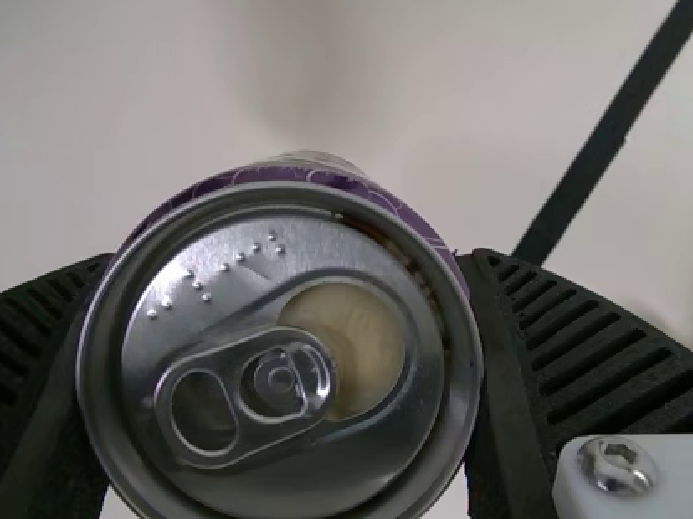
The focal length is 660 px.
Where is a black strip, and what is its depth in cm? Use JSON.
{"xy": [605, 141], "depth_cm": 35.8}
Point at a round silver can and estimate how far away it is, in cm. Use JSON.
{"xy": [282, 345], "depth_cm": 8.8}
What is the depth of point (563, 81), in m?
0.352
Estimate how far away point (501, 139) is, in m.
0.346
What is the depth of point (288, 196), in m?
0.092
